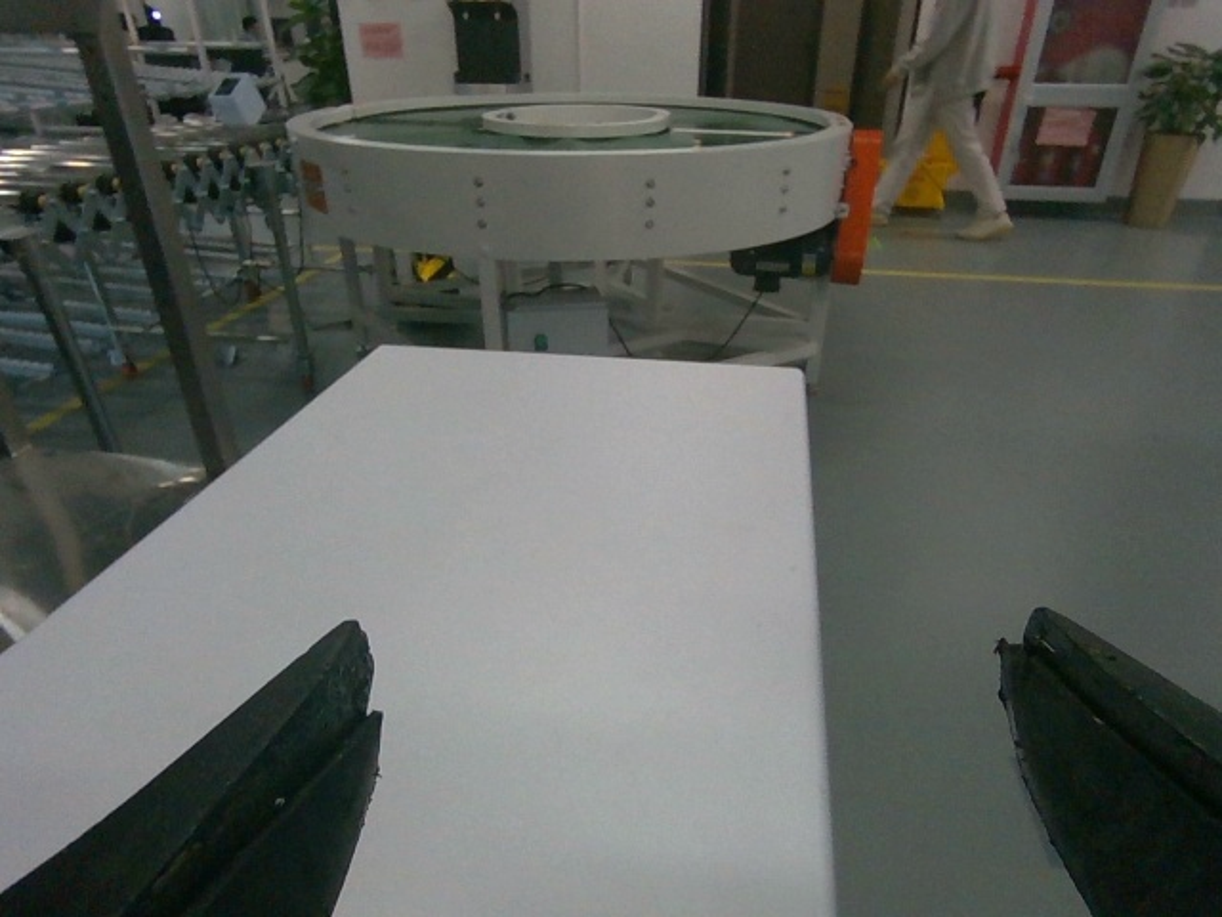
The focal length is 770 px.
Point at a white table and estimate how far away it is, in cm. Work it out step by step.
Pixel: (575, 575)
Edges: (33, 632), (818, 632)
Span in the image = 818 - 33 = 785 px
Actual span: about 48.9 cm
Depth = focal length * actual span / span in the image = 770 * 48.9 / 785 = 48.0 cm
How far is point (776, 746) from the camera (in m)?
0.40
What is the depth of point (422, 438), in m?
0.71
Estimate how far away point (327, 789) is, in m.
0.09
